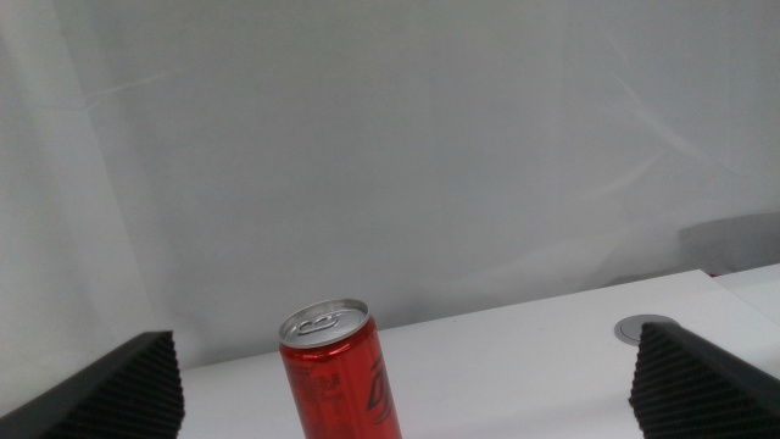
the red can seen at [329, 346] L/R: Left.
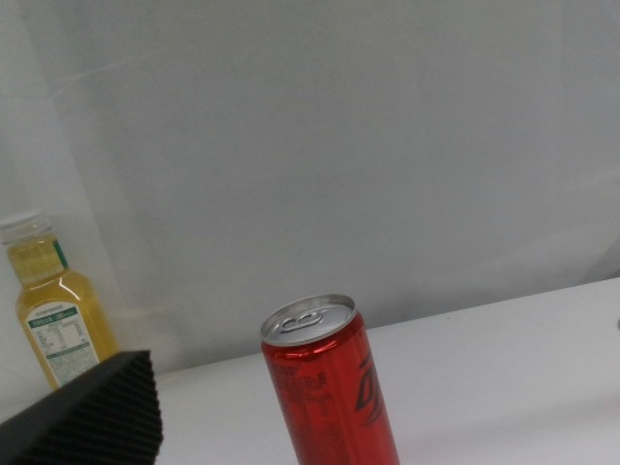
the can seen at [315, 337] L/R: Left.
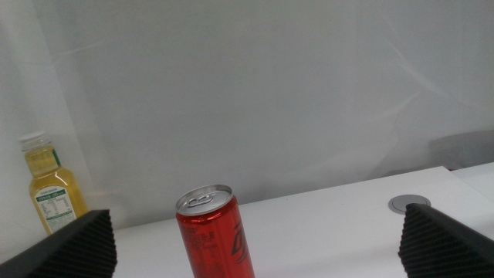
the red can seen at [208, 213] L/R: Left.
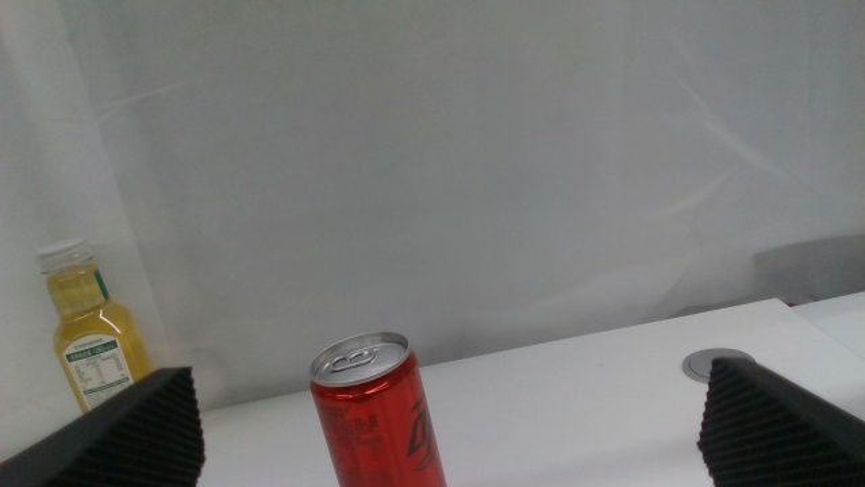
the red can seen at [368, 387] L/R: Left.
